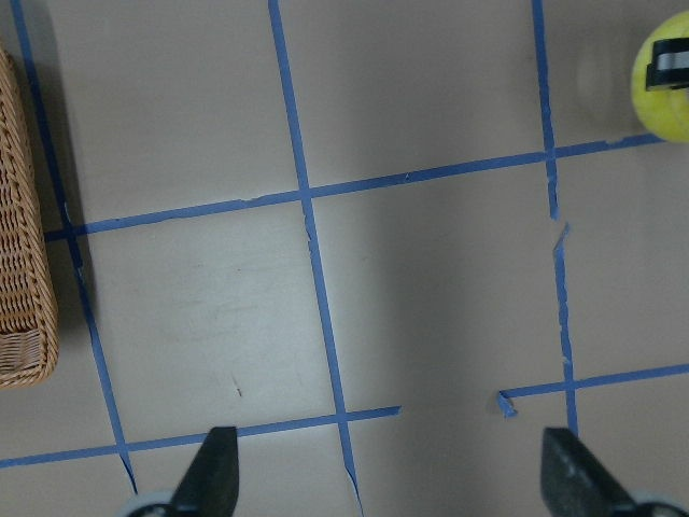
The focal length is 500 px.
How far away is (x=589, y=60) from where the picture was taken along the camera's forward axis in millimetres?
470

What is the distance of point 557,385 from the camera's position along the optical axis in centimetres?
52.3

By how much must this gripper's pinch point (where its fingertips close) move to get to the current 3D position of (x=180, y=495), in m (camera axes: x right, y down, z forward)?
(-0.050, -0.005, -0.049)

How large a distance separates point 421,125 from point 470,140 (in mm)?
50

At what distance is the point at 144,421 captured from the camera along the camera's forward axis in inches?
21.15

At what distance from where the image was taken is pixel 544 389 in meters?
0.524

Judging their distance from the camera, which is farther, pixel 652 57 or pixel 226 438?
pixel 652 57

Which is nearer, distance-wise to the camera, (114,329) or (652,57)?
(652,57)

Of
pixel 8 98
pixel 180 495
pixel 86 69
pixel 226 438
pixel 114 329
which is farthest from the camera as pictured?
pixel 114 329

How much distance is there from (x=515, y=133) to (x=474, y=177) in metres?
0.056

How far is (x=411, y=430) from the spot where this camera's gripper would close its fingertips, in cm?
39.9

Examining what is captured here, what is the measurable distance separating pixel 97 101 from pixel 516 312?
0.465 m

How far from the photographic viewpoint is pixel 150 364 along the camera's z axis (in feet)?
1.726

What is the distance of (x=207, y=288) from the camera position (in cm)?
51.2

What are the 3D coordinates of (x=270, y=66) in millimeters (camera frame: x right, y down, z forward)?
(-73, -185, 475)

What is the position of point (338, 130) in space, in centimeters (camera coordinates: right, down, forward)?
(-0.9, -12.6, 48.4)

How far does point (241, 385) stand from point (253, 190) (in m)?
0.205

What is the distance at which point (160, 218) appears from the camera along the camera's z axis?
1.642 feet

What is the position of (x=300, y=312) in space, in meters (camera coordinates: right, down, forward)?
(-0.048, 0.054, 0.515)

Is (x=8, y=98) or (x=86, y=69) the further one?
(x=86, y=69)

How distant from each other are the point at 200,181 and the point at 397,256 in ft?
0.688

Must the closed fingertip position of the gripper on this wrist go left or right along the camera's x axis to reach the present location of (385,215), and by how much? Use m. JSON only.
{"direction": "right", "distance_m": 0.026}

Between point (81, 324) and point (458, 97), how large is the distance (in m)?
0.445

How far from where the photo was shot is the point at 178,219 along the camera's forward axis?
50.0 cm

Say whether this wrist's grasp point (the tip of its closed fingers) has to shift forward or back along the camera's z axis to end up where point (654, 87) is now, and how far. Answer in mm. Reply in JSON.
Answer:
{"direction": "forward", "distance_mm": 164}

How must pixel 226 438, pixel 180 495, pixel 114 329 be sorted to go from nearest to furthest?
pixel 180 495 < pixel 226 438 < pixel 114 329

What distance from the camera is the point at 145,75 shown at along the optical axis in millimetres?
478
